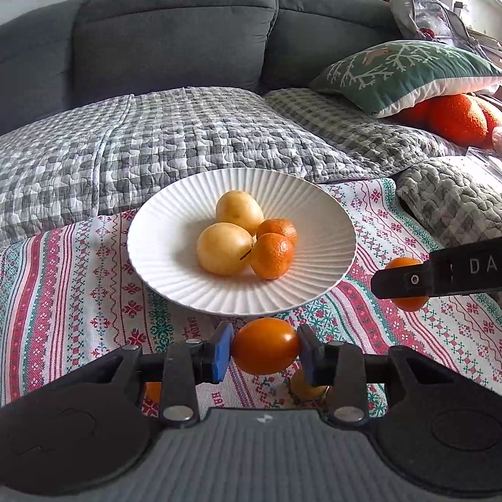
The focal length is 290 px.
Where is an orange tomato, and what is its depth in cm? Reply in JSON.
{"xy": [265, 346], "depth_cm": 13.2}
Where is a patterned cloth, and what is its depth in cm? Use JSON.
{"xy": [51, 302], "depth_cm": 22.2}
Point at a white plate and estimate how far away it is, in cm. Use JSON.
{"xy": [166, 229], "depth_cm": 27.0}
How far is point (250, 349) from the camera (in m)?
0.133
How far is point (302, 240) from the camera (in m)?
0.282
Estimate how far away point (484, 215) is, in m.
0.283
